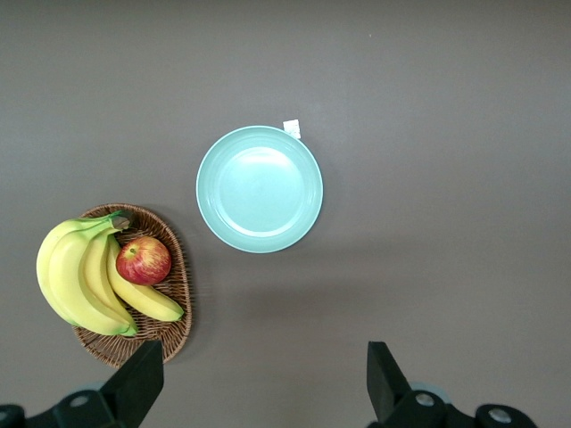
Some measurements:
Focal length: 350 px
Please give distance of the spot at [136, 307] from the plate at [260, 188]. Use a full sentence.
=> The Euclidean distance from the spot at [136, 307] to the plate at [260, 188] measures 27.2 cm.
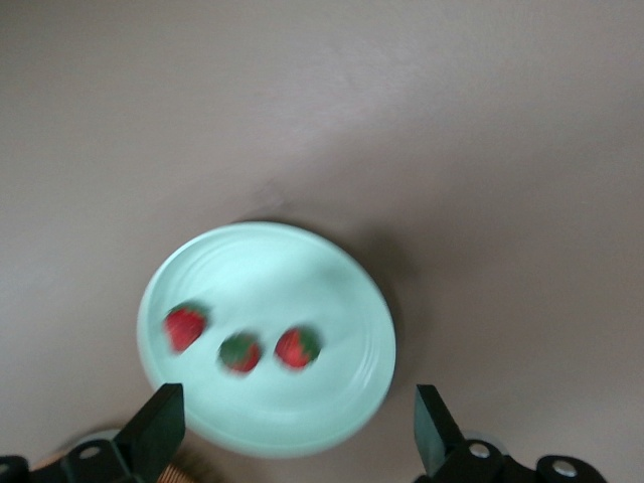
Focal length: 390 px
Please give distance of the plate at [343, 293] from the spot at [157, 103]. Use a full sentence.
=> The Euclidean distance from the plate at [343, 293] to the spot at [157, 103] measures 19.5 cm.
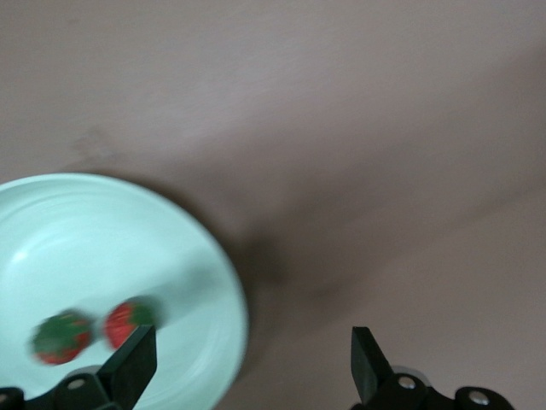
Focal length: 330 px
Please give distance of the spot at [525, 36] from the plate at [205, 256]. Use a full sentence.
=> The Euclidean distance from the spot at [525, 36] to the plate at [205, 256] measures 25.7 cm.
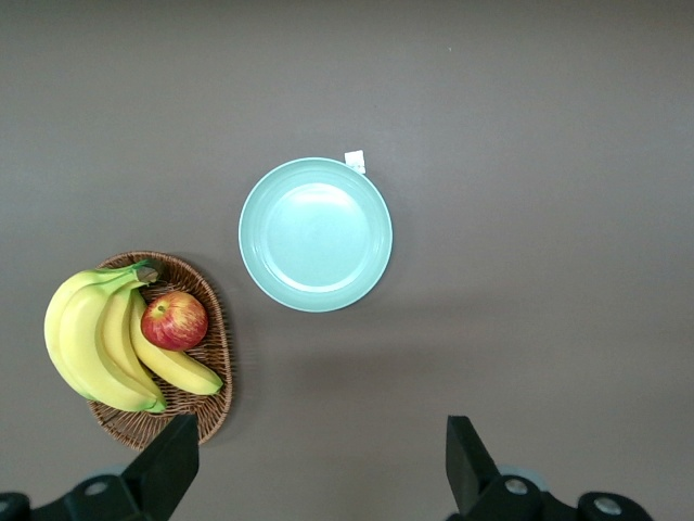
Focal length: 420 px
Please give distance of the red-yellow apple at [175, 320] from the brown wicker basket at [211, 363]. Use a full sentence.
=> The Euclidean distance from the red-yellow apple at [175, 320] to the brown wicker basket at [211, 363] measures 9.2 cm.
